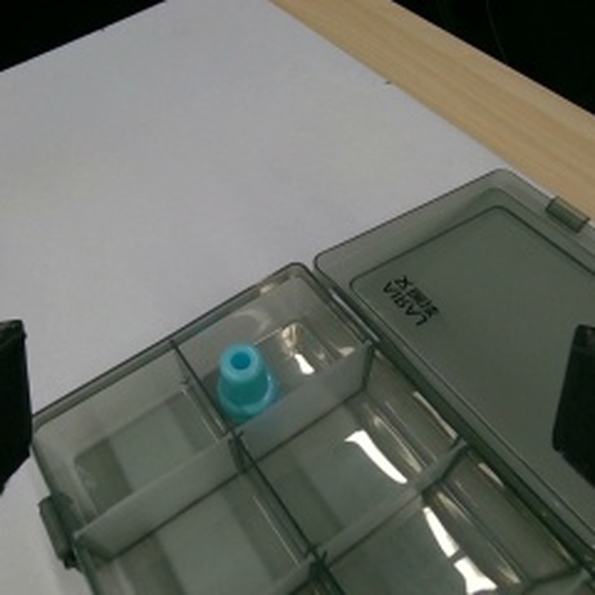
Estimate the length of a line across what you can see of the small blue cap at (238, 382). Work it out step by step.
Actual size ≈ 2.3 cm
Endpoints: (216, 395), (266, 367)
Size in pixels = √((266 − 216)² + (395 − 367)²) = 57 px
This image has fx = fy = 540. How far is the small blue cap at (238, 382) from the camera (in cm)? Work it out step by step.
Depth = focal length × actual size ÷ size in pixels = 540 × 2.3 ÷ 57 = 21.8 cm
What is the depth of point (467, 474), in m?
0.200
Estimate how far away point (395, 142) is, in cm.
32.4
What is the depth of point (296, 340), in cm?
25.2
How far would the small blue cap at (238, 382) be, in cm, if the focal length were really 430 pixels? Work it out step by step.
Depth = focal length × actual size ÷ size in pixels = 430 × 2.3 ÷ 57 = 17.4 cm
